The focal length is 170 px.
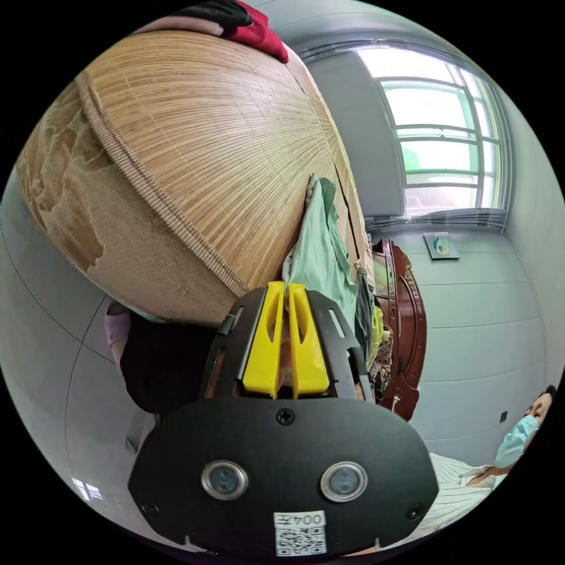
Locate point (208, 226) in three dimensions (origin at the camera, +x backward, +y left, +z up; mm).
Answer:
(-110, 56, 46)

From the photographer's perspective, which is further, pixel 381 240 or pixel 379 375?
pixel 381 240

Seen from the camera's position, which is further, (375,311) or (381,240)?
(381,240)

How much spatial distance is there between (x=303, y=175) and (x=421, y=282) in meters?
2.037

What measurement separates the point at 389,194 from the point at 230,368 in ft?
8.459

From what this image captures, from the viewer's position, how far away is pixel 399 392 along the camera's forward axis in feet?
3.309

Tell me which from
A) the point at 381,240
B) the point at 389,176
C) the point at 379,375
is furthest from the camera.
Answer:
the point at 381,240

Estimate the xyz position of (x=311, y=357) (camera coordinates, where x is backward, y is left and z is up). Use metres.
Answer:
(-0.072, -0.012, -0.032)

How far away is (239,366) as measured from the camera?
0.066 meters

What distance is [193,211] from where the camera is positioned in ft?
0.322

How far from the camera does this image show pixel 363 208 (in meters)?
2.085

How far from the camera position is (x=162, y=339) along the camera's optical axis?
6.76 inches

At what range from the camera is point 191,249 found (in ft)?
0.325

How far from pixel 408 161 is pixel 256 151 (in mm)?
2458

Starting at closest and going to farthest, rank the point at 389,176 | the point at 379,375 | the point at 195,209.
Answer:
the point at 195,209
the point at 379,375
the point at 389,176

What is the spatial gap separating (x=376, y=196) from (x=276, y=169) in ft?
7.756

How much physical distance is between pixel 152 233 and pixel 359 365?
145 millimetres

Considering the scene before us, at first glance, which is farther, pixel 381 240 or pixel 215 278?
pixel 381 240

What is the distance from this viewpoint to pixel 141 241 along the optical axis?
8.8cm

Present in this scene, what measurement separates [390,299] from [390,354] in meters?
0.866

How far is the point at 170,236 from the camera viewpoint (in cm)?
9.2

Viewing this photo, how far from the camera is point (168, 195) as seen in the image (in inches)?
3.19

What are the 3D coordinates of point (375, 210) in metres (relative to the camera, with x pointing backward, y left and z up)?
(-2.047, -1.319, 1.126)
